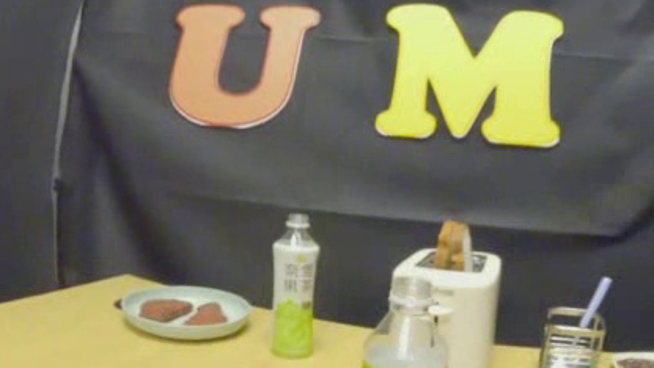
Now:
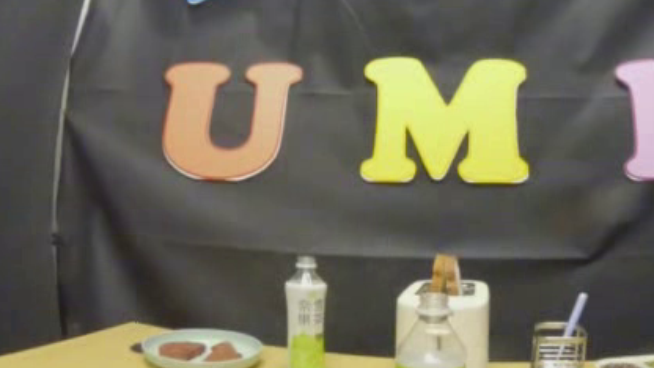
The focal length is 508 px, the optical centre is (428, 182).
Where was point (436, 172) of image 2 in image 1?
[457, 129]
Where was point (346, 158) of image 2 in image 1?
[361, 109]
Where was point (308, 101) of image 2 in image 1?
[325, 47]
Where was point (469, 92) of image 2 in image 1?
[499, 45]
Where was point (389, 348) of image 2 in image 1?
[390, 319]
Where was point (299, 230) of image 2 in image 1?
[305, 184]
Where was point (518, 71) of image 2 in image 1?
[553, 26]
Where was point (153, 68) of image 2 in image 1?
[165, 10]
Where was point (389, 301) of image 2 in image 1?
[387, 271]
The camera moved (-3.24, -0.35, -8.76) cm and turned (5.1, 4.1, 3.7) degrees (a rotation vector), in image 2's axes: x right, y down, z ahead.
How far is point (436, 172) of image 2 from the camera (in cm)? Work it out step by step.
In image 1: (457, 129)
Lens distortion: too large to triangulate
Estimated depth ≈ 95.6 cm
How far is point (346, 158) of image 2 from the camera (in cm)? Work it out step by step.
In image 1: (361, 109)
Lens distortion: too large to triangulate
Estimated depth ≈ 97.3 cm
